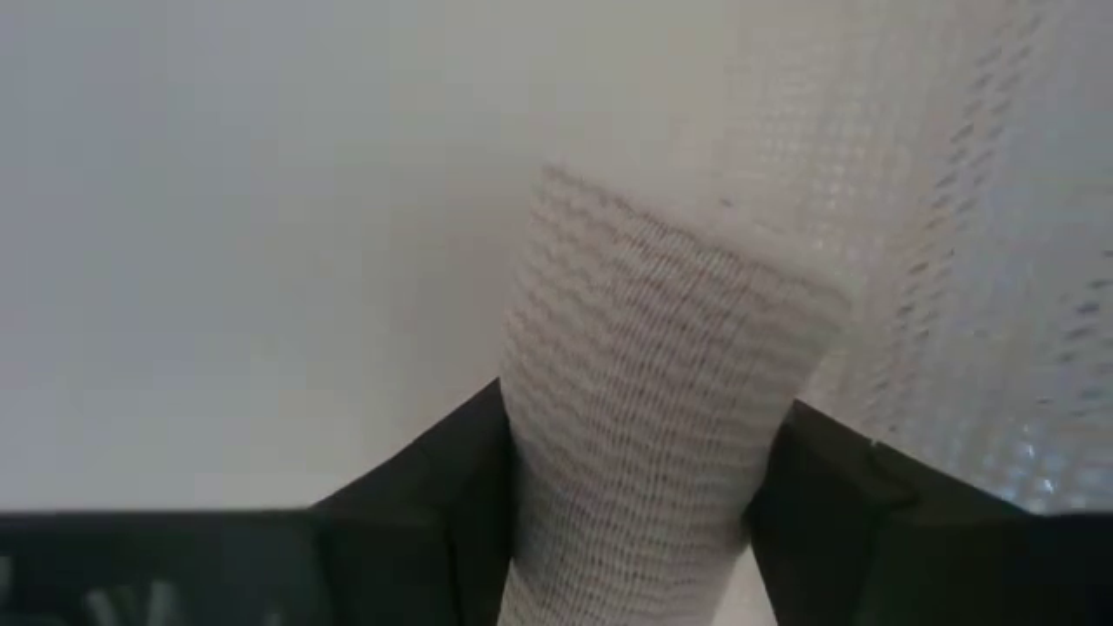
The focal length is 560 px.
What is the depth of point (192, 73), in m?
0.101
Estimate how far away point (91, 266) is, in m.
0.107
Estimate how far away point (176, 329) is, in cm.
11.7
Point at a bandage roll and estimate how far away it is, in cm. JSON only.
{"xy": [654, 400], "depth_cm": 7.1}
